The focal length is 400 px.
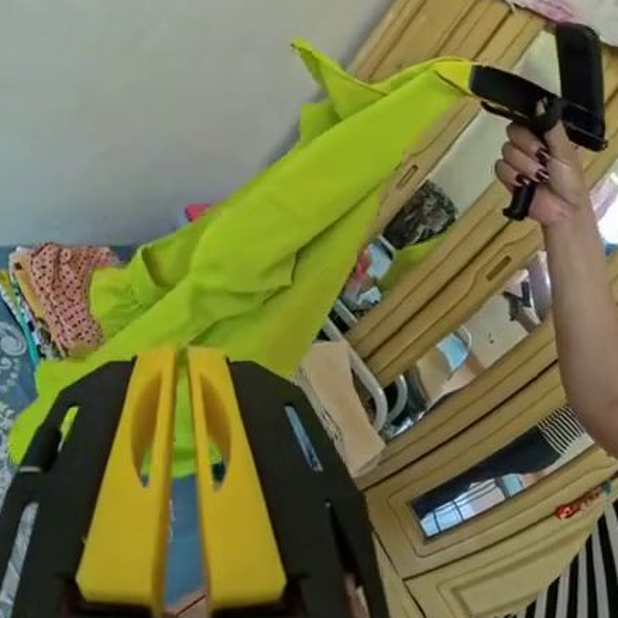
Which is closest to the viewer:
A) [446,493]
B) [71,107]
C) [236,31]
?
[71,107]

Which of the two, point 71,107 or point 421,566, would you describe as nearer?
point 71,107

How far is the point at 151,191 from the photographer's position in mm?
1187

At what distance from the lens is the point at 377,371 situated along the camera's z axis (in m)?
1.315

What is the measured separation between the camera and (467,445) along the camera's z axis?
1.204 m

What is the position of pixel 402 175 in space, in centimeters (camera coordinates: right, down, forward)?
(30.5, -41.2, 123.1)

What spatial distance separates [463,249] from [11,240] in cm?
133.2

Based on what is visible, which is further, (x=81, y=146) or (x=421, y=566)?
(x=421, y=566)

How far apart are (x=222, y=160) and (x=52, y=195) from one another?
0.578 metres

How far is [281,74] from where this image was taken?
1.190 metres

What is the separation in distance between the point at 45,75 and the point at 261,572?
104.3 cm

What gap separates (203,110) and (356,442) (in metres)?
1.010

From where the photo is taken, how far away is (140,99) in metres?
0.929

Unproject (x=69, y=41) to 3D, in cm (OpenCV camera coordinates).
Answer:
(-47.9, -63.6, 68.5)

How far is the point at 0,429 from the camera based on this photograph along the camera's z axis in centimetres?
59.2

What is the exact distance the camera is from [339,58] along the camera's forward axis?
4.212ft

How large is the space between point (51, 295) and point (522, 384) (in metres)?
1.279

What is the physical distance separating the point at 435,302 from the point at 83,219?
43.65 inches

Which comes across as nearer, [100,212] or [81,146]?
[81,146]

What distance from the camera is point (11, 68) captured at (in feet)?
2.051

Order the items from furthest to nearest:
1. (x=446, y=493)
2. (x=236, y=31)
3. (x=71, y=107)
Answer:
(x=446, y=493) > (x=236, y=31) > (x=71, y=107)

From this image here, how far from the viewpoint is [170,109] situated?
1.017 metres

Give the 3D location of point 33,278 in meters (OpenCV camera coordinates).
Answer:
(-0.563, -0.081, 0.689)
